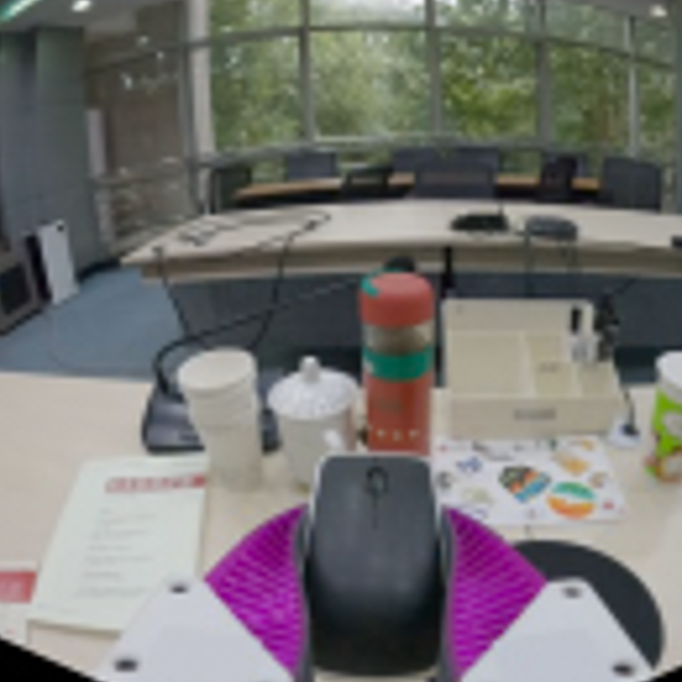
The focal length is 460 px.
Is pixel (243, 280) nearer the camera than pixel (401, 70), or is it the reverse?

pixel (243, 280)

Is it the case that pixel (296, 49) is closer to the camera than pixel (569, 438)?

no

Looking at this photo, what's the depth of pixel (327, 39) (m)? Number only.

4.33

what depth is pixel (637, 7) at
Use m. Number only.

3.36

In this picture, how far from the camera is pixel (44, 343) (m)? Number only.

2.97

